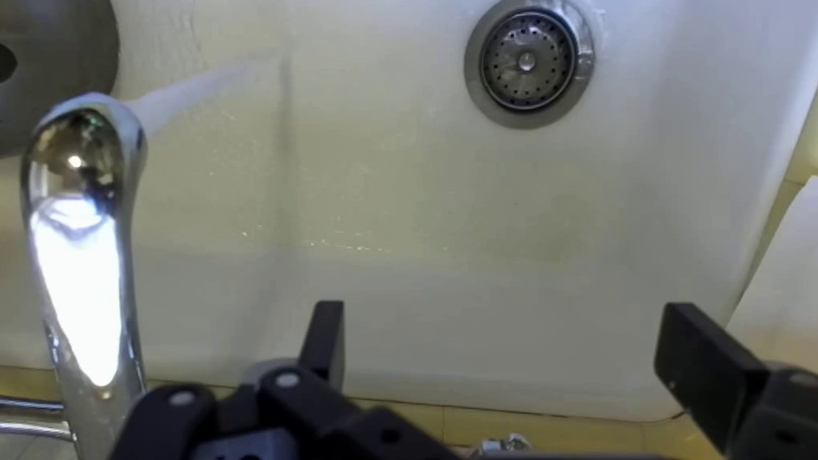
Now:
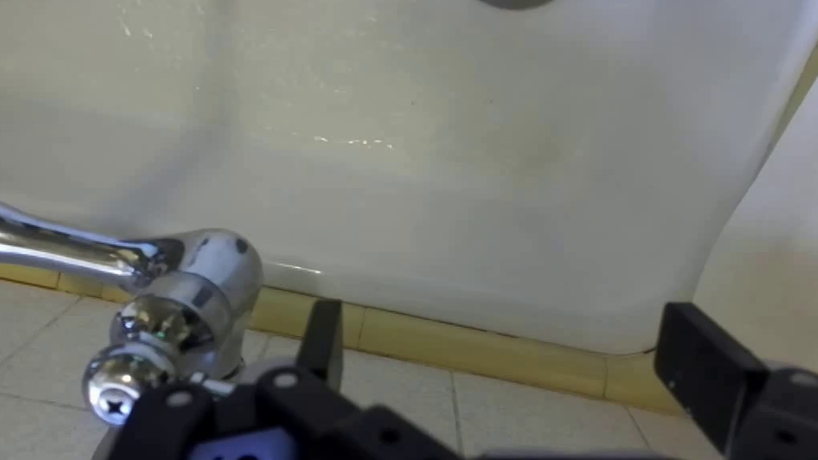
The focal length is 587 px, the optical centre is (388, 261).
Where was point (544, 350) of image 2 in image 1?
[591, 425]
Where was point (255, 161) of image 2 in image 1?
[321, 275]
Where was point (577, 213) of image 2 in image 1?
[599, 291]
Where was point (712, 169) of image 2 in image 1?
[713, 268]
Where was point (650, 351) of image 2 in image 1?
[678, 415]
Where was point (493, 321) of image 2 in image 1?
[547, 404]
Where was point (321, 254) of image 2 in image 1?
[398, 363]
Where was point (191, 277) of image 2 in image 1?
hidden
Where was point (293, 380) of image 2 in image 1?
on the gripper
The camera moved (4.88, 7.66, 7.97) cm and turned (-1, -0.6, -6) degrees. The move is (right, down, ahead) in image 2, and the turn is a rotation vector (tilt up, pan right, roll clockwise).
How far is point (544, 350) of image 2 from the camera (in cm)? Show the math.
Match in image 1: (591, 425)
Lens distortion: small
Corrected for the turn = (591, 425) rotated by (1, 0.6, 6) degrees = (579, 435)
Disparity in y = 435 - 350 = 85 px
Pixels from centre = 435 - 261 = 174 px
Depth = (focal length × move down - pixels from centre × move ahead) / disparity = (587 × 7.66 - 174 × 7.97) / 85 = (4496.42 - 1386.78) / 85 = 3109.64 / 85 = 36.6 cm
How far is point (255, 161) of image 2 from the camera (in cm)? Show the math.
Match in image 1: (321, 275)
Lens distortion: small
Corrected for the turn = (321, 275) rotated by (1, 0.6, 6) degrees = (327, 258)
Disparity in y = 258 - 161 = 97 px
Pixels from centre = 258 - 261 = -3 px
Depth = (focal length × move down - pixels from centre × move ahead) / disparity = (587 × 7.66 - (-3) × 7.97) / 97 = (4496.42 - (-23.91)) / 97 = 4520.33 / 97 = 46.6 cm
